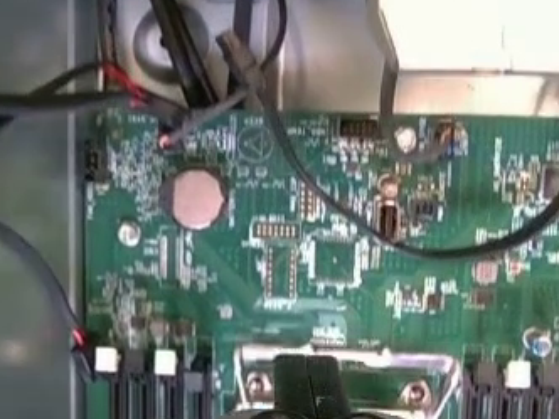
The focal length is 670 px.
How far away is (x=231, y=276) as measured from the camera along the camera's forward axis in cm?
23.7

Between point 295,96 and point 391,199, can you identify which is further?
point 295,96

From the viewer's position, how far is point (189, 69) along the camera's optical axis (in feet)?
0.768

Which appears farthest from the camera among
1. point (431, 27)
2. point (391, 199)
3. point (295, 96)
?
point (295, 96)

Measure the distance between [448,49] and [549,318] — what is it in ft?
0.424

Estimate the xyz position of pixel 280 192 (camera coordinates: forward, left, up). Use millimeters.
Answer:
(232, 0, 6)

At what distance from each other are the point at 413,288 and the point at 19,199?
0.133m

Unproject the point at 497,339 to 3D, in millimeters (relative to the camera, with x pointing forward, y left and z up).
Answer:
(234, -76, -45)

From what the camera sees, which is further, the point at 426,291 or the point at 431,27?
the point at 426,291

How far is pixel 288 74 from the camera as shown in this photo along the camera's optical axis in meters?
0.240

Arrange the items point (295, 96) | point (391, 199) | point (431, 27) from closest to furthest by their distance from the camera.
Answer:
point (431, 27) → point (391, 199) → point (295, 96)

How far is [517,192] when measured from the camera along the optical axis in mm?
227

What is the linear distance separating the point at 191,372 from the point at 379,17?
13.5 centimetres

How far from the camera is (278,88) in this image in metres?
0.241

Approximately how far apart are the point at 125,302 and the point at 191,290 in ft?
0.082

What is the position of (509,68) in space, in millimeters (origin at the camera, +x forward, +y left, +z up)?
(141, -49, 30)

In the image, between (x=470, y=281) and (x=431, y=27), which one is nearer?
(x=431, y=27)

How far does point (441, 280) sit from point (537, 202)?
0.041 metres

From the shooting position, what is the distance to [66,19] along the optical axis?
0.219m

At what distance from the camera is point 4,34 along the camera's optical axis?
0.585ft

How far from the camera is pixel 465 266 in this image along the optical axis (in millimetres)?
231

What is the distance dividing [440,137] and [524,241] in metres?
0.043

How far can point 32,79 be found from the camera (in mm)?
196
